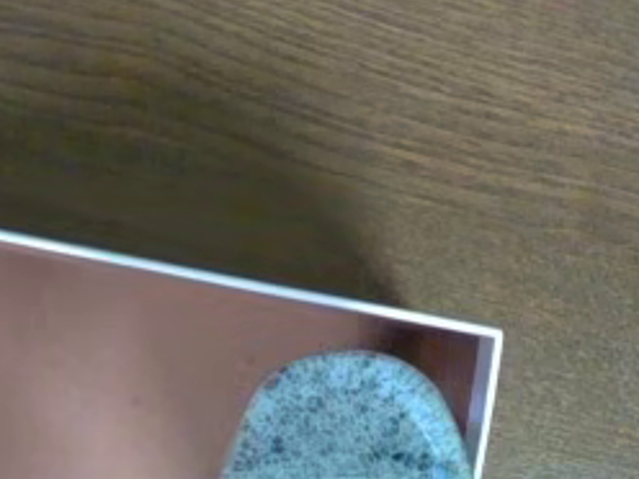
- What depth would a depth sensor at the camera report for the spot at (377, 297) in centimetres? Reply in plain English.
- 26.9 centimetres, roughly.
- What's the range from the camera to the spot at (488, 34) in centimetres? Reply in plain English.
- Close to 28.1 centimetres.
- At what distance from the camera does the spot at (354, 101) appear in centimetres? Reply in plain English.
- 27.5 centimetres.
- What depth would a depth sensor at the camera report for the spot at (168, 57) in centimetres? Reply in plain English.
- Roughly 27.2 centimetres from the viewpoint.
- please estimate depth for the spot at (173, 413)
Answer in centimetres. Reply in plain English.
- That's 25.9 centimetres.
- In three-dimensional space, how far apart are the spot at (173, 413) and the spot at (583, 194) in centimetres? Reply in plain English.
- I get 15.1 centimetres.
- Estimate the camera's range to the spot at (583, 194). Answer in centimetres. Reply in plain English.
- Looks like 27.8 centimetres.
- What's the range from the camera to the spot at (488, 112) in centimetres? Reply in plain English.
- Roughly 27.8 centimetres.
